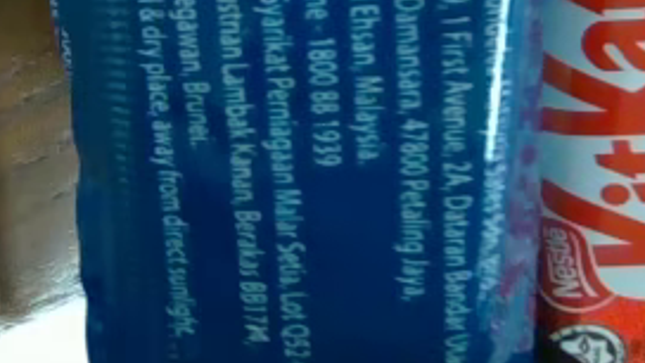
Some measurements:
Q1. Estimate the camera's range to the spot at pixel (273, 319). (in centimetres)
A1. 6.7

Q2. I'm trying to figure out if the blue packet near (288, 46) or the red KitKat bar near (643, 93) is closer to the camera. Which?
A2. blue packet

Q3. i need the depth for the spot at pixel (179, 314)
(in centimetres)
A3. 6.7

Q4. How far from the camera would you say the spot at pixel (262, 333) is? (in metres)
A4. 0.067

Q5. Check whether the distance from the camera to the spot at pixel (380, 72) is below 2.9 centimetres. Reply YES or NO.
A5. NO.

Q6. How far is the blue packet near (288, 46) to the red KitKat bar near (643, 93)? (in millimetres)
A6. 45

